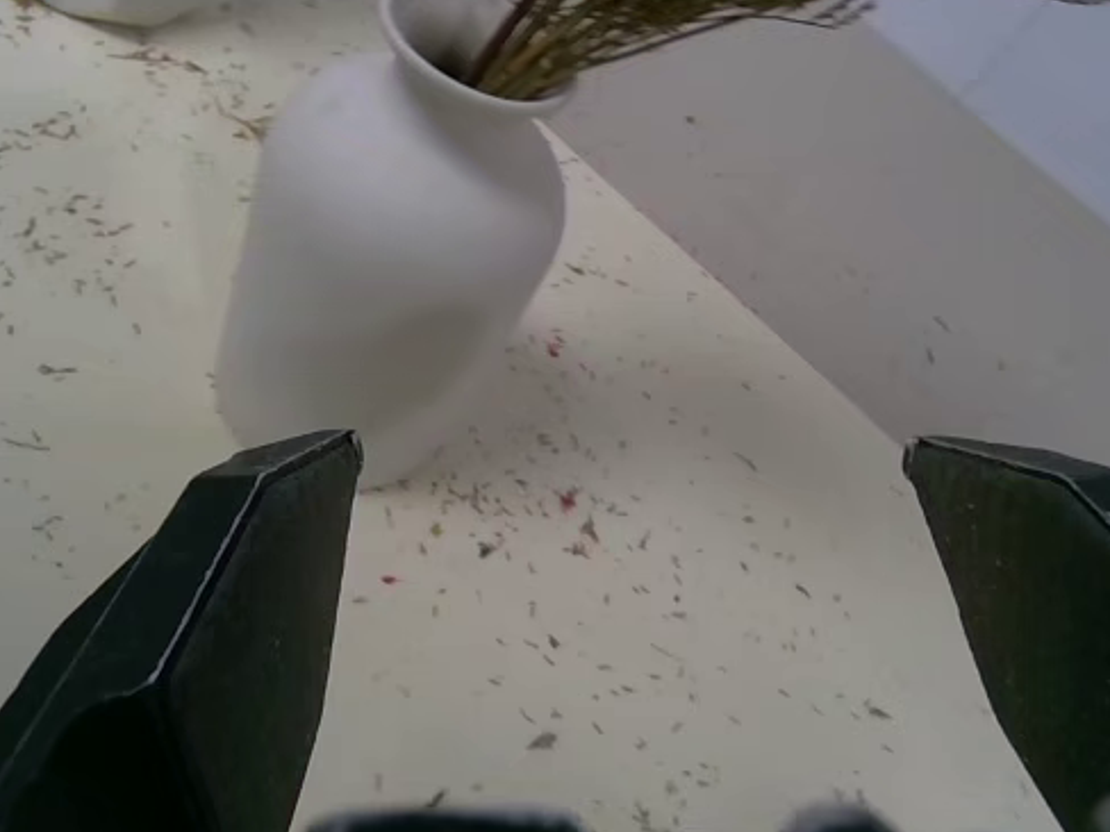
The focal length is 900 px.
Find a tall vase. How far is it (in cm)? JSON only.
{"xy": [403, 235], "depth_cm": 18.7}
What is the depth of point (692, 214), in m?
0.43
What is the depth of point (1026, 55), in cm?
63.7
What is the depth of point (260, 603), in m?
0.07
